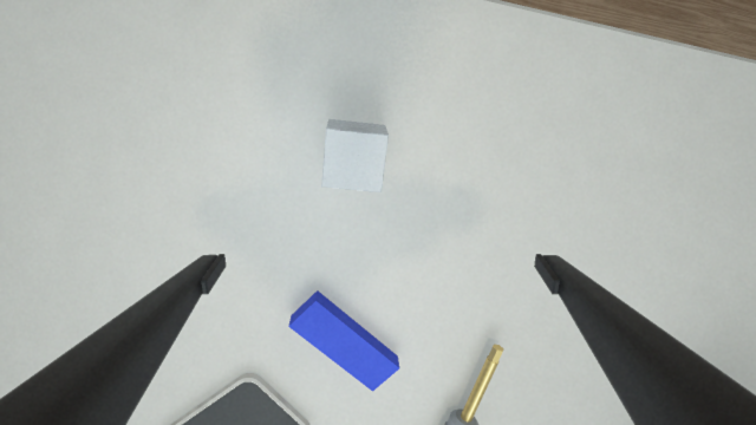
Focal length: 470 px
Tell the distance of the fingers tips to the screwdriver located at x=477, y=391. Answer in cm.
Approximately 20.3 centimetres.
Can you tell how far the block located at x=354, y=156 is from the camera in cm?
Approximately 24.4 centimetres.
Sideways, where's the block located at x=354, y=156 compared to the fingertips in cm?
Left: 1.3 centimetres.
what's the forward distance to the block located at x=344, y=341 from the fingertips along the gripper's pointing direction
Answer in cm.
Approximately 10.7 centimetres.
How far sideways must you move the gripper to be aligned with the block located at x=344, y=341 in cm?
Left: 2.3 centimetres.
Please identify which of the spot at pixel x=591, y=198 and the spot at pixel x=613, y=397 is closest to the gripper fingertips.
The spot at pixel x=591, y=198.
